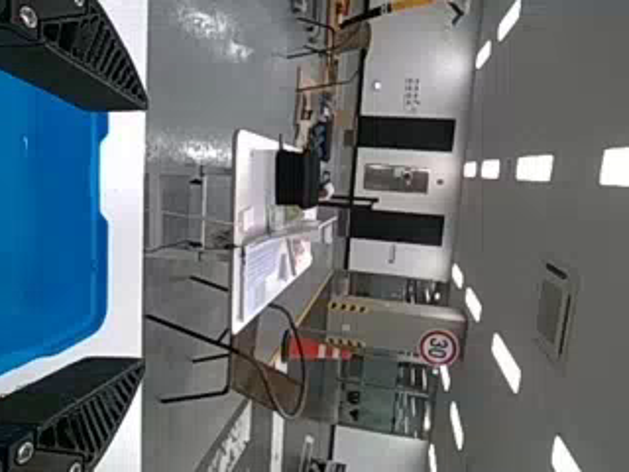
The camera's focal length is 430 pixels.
[request] Give the depth of pixel <67, 248> relative to the camera. Reply in plain English.
[reply] It's about 0.43 meters away.
[request] Give the depth of pixel <195, 235> relative to the camera. Reply in plain English.
[reply] It's about 2.53 meters away.
[request] Give the depth of pixel <158, 111> relative to the camera. Reply in plain English.
[reply] It's about 2.03 meters away.
[request] Give the depth of pixel <429, 115> relative to the camera. Reply in plain English.
[reply] It's about 8.39 meters away.
[request] Give the depth of pixel <209, 126> relative to the camera. Reply in plain English.
[reply] It's about 2.61 meters away.
